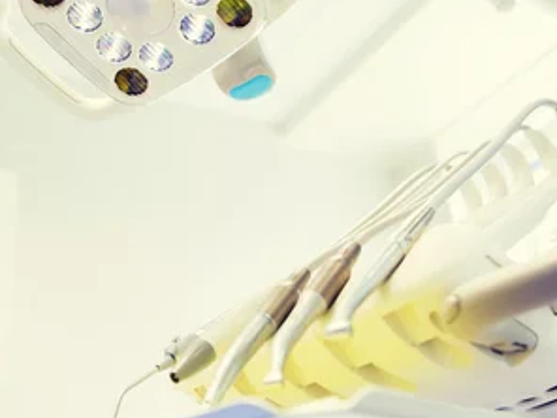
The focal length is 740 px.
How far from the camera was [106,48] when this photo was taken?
30.6 inches

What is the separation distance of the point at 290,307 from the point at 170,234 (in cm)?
176

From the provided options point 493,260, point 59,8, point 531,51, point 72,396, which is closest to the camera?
point 493,260

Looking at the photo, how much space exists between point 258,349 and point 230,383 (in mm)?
53

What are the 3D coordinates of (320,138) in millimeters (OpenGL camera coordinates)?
(158, 265, -2766)

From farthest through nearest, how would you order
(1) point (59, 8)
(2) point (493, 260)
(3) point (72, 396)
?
(3) point (72, 396) → (1) point (59, 8) → (2) point (493, 260)

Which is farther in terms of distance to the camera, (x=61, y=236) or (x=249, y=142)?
(x=249, y=142)

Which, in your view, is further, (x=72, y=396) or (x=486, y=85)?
(x=486, y=85)

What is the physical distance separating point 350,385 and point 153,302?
170 cm

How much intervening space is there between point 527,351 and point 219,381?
23cm

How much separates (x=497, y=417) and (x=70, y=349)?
1.75 metres

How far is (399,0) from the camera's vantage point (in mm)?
2174

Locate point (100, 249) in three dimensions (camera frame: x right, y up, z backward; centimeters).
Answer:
(-53, -12, -222)

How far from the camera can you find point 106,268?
87.1 inches

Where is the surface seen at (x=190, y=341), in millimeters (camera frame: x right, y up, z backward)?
(-82, -124, -706)

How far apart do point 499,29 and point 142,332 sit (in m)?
1.42

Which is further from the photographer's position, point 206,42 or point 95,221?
point 95,221

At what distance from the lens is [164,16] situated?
753mm

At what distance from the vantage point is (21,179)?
2.18 m

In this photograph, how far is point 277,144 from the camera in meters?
2.76

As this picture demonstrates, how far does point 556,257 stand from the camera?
1.39 ft

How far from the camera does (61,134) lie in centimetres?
231

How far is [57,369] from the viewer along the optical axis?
202cm
